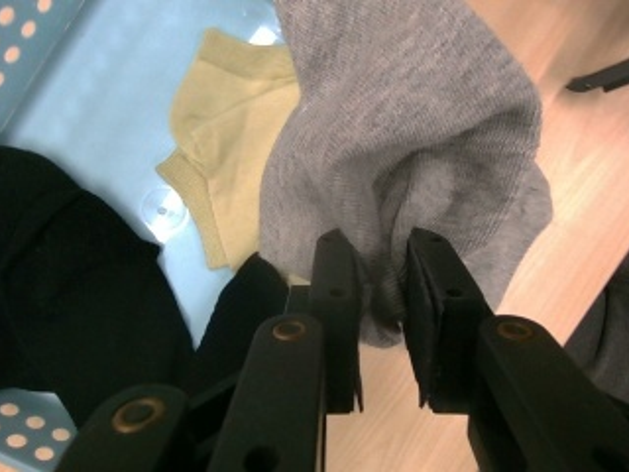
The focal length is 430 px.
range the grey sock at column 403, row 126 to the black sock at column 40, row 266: 8.8 inches.
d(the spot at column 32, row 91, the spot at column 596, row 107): 13.4 inches.
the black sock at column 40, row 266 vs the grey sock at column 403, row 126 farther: The black sock.
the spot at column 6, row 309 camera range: 9.4 inches.
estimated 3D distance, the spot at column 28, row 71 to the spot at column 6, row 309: 5.0 inches.
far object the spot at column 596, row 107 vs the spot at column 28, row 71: The spot at column 596, row 107.
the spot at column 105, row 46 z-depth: 9.4 inches.
